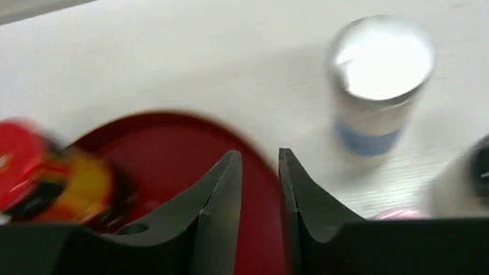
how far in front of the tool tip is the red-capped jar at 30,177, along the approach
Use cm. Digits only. 4.0
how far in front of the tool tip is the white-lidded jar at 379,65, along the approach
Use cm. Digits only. 7.6
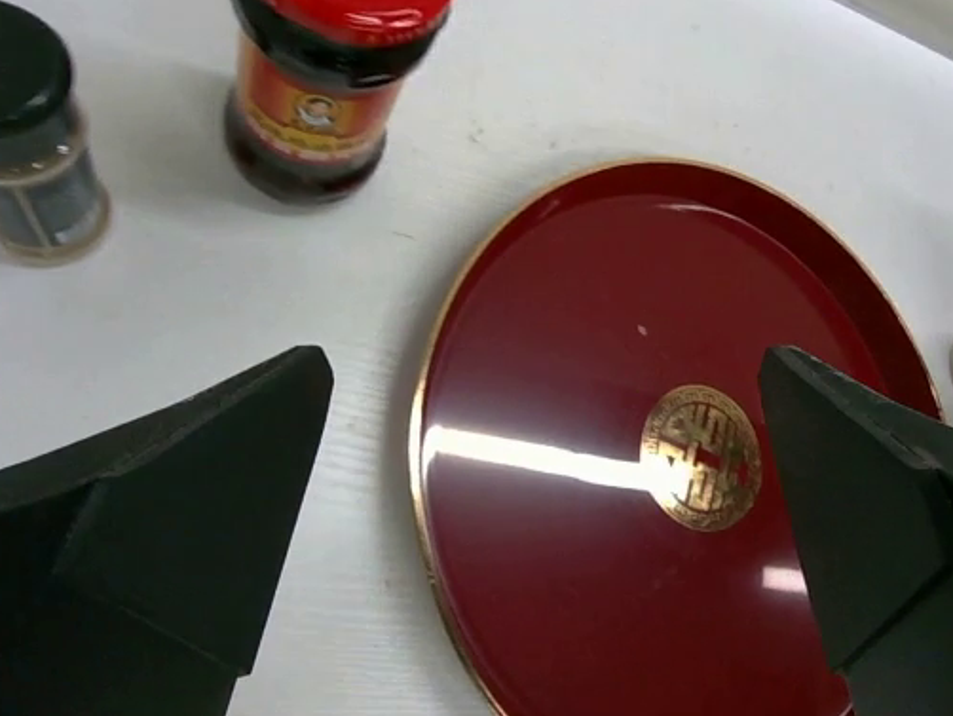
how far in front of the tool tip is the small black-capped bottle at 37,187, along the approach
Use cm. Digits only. 8.4
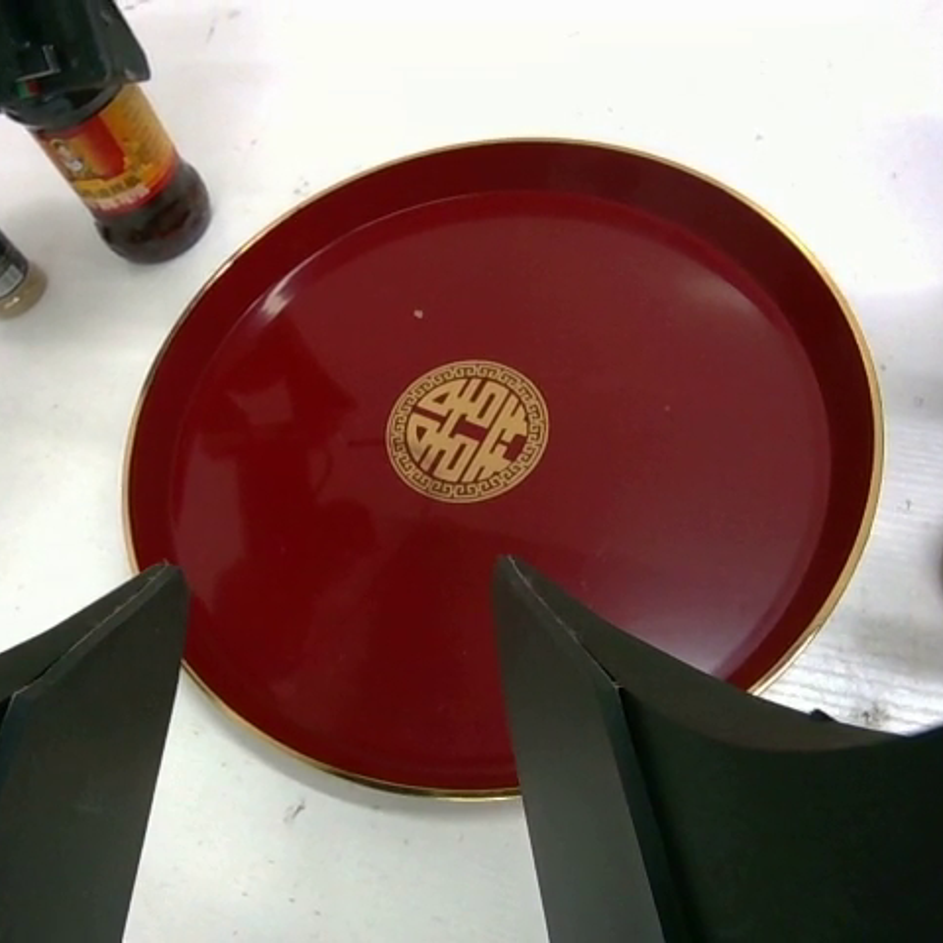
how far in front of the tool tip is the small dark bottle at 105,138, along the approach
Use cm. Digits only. 27.9
